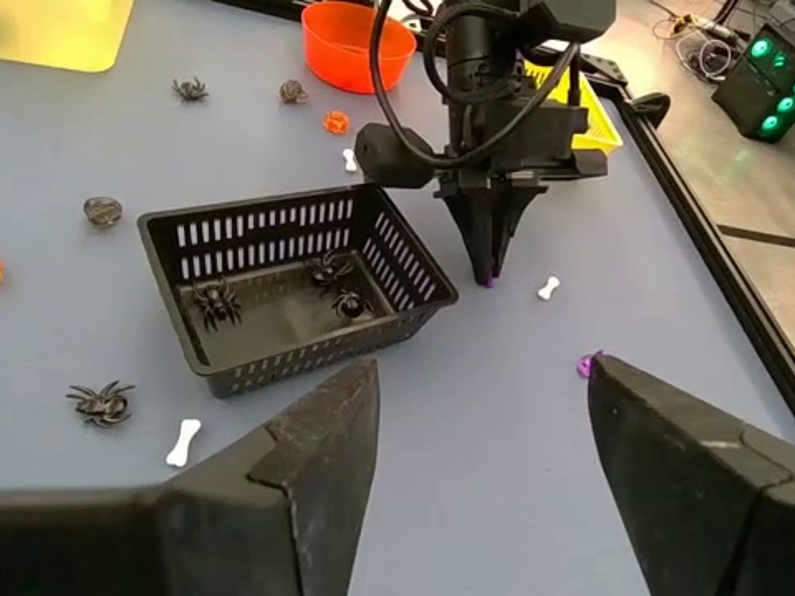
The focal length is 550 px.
The side of the gripper that the bone at [191, 424] is on is the left.
The side of the gripper that the black basket at [254, 240] is on is the left.
The side of the gripper that the spider at [101, 406] is on is the left.
